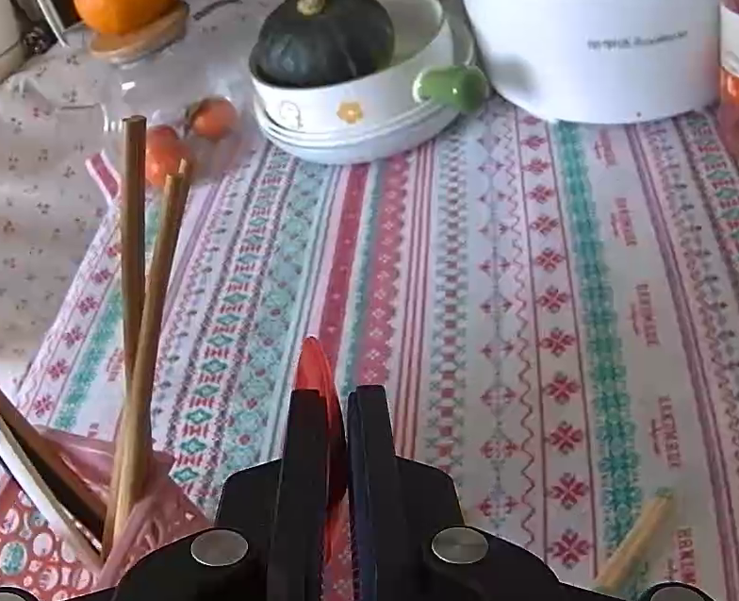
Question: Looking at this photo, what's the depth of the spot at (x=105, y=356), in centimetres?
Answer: 42.9

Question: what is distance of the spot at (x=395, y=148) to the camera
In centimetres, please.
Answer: 48.0

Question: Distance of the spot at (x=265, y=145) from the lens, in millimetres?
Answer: 555

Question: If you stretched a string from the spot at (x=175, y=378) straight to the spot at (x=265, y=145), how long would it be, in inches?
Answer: 9.1

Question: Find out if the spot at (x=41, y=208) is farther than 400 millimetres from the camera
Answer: yes

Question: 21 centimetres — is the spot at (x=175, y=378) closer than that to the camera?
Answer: no

